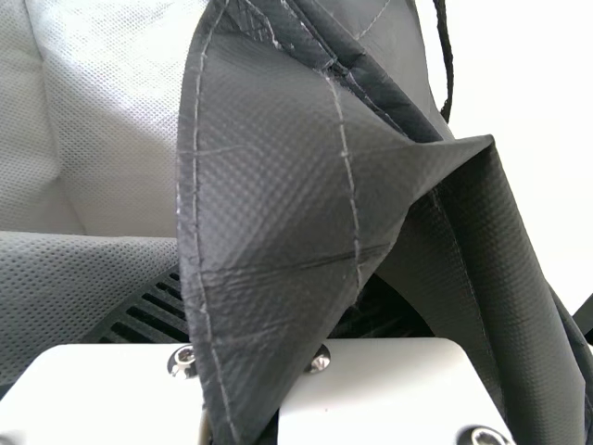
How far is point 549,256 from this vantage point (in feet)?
0.990

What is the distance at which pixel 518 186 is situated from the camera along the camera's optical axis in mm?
286

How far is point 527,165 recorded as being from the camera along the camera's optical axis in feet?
0.899

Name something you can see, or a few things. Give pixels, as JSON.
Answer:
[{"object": "bag", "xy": [270, 177]}]

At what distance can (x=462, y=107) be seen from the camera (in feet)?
0.936

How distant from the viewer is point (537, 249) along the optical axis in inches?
12.08

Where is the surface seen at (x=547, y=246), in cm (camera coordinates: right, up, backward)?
(20.7, -2.0, -29.8)

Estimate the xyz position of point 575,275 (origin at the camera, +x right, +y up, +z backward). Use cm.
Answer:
(22.8, -4.4, -29.5)

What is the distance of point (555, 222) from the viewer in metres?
0.282

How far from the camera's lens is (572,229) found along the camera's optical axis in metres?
0.275

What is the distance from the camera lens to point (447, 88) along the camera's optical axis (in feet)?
0.939
